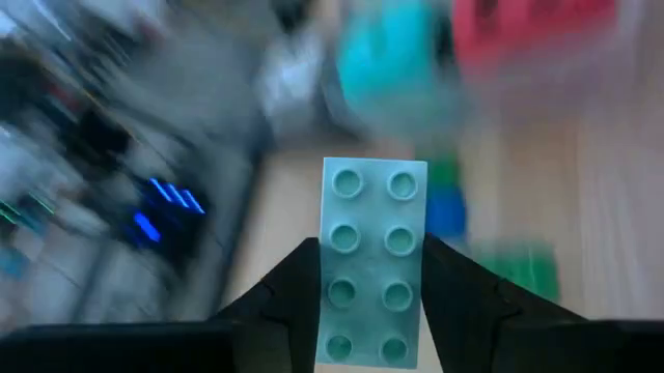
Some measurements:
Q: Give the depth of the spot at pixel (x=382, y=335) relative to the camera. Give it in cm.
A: Roughly 10.0 cm.
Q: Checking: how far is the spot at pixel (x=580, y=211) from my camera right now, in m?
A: That's 0.192 m.
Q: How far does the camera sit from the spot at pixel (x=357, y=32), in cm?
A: 25.5 cm or so.
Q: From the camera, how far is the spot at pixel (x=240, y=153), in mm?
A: About 470 mm.
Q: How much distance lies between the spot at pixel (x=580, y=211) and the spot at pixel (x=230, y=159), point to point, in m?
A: approx 0.415 m
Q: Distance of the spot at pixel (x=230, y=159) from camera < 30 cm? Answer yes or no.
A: No
